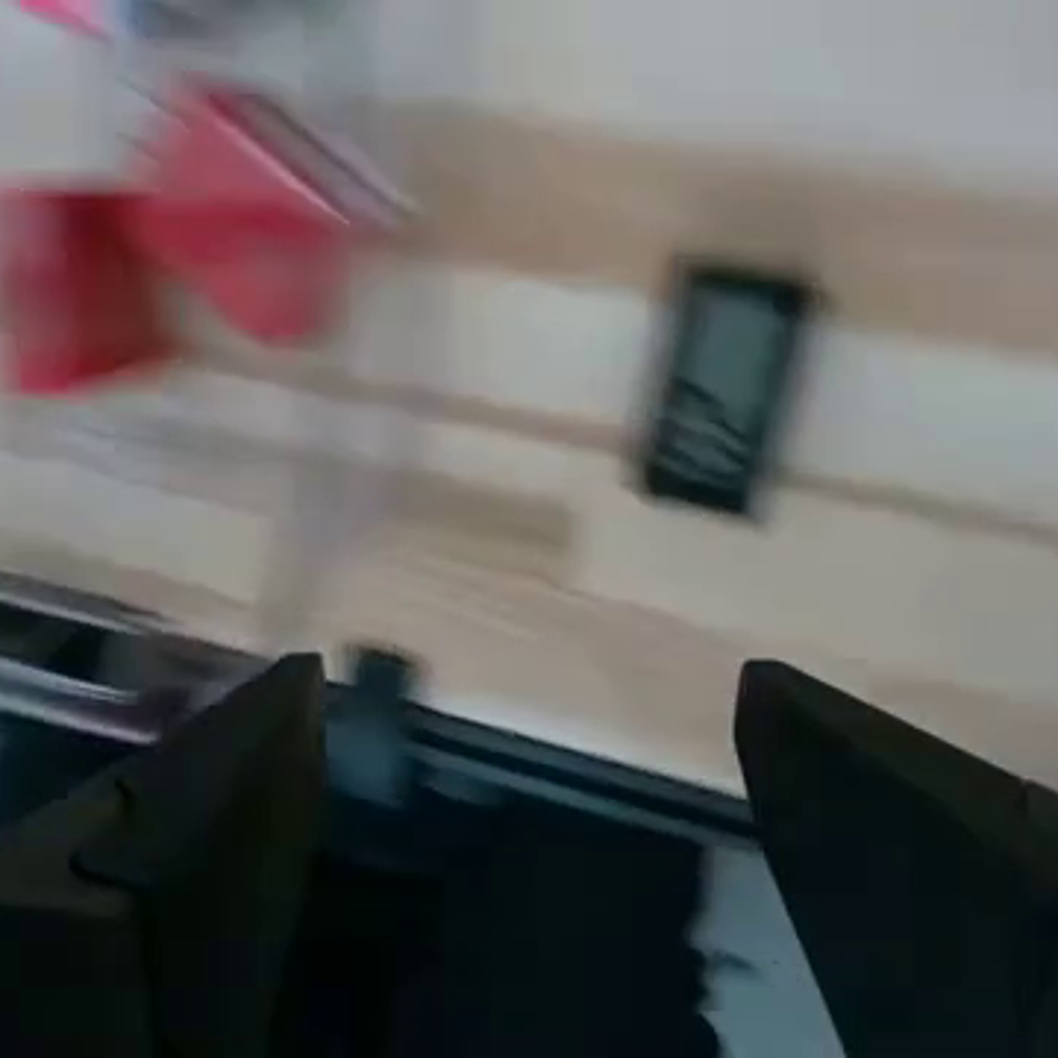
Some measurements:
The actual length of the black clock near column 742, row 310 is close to 0.06 m.
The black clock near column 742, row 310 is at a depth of 0.23 m.
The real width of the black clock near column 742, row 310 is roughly 0.03 m.
